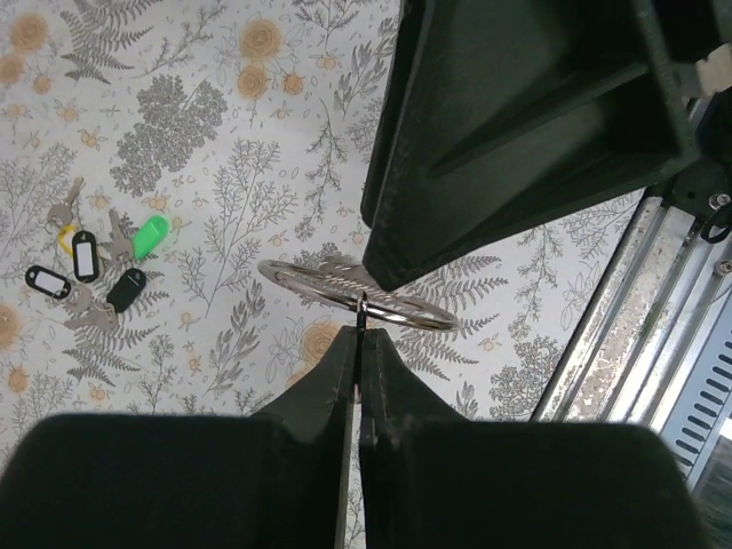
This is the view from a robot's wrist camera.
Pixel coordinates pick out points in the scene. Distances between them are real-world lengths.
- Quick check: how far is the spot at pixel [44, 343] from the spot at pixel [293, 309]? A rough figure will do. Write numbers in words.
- Twenty-four centimetres.
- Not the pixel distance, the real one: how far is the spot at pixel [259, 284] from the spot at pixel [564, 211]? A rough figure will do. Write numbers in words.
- Thirty-two centimetres.
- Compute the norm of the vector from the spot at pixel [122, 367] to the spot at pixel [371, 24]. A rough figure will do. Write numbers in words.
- Thirty-eight centimetres.
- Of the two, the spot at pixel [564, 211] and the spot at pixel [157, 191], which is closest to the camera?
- The spot at pixel [564, 211].
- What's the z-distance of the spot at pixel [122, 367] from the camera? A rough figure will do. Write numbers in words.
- Forty centimetres.
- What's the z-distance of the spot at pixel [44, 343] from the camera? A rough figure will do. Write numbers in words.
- Forty-one centimetres.
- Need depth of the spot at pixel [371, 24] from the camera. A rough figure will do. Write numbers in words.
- Forty centimetres.
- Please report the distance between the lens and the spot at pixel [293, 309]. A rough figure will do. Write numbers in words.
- Thirty-nine centimetres.
